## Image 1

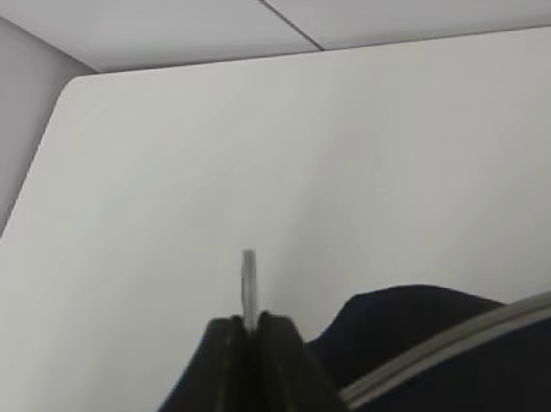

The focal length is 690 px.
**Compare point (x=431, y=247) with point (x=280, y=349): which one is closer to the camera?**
point (x=280, y=349)

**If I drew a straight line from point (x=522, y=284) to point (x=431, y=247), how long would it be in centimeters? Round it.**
5

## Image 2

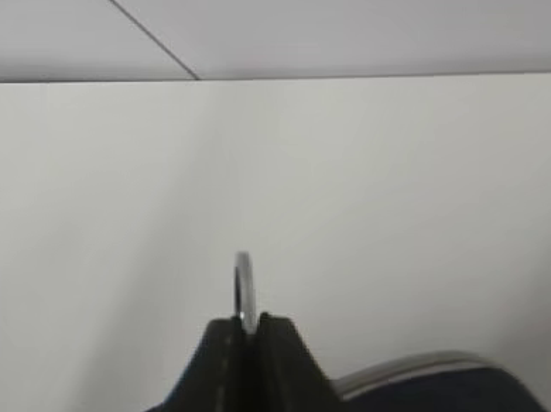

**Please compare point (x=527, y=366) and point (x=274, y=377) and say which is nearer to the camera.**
point (x=274, y=377)

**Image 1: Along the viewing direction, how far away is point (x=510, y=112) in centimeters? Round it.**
35

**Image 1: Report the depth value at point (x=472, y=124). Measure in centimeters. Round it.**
36

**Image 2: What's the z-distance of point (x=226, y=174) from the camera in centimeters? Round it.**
39

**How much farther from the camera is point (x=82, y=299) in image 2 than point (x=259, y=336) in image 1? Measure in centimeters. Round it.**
32

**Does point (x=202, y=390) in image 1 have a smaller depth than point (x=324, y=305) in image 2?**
yep

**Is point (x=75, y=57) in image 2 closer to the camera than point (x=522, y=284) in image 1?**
nope

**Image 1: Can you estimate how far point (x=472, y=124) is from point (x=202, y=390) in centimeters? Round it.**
30

